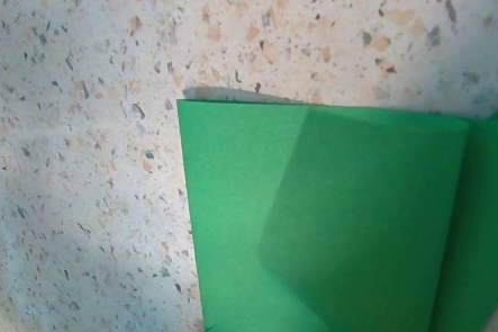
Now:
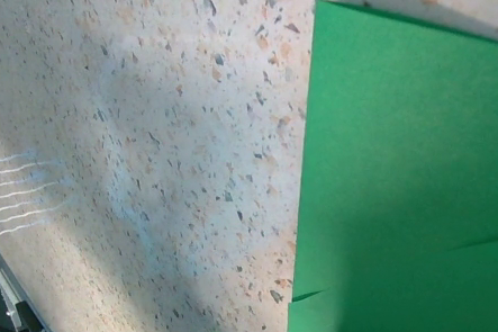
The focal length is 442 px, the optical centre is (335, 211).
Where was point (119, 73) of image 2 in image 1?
[44, 171]
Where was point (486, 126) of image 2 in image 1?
[370, 189]
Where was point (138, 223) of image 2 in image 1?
[67, 314]
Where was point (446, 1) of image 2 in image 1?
[330, 105]
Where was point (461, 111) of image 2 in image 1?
[352, 181]
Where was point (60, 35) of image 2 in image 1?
out of view
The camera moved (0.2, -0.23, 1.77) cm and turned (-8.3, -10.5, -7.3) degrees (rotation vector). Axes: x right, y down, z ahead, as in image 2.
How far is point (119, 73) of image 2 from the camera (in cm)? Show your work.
Same point in image 1: (44, 171)
Lens distortion: small
Corrected for the turn = (44, 171) rotated by (8.3, 10.5, 7.3) degrees = (153, 82)
Disparity in x = 153 - 119 = 34 px
Pixels from centre = 153 - 335 = -182 px
Depth = (focal length * move right - pixels from centre * move ahead) / disparity = (442 * 0.2 - (-182) * 1.77) / 34 = (88.4 - (-322.14)) / 34 = 410.54 / 34 = 12.1 cm
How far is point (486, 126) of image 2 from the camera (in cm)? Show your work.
Same point in image 1: (370, 189)
Lens distortion: small
Corrected for the turn = (370, 189) rotated by (8.3, 10.5, 7.3) degrees = (462, 132)
Disparity in x = 462 - 486 = -24 px
Pixels from centre = 462 - 335 = 127 px
Depth = (focal length * move right - pixels from centre * move ahead) / disparity = (442 * 0.2 - 127 * 1.77) / (-24) = (88.4 - 224.79) / (-24) = -136.39 / (-24) = 5.7 cm
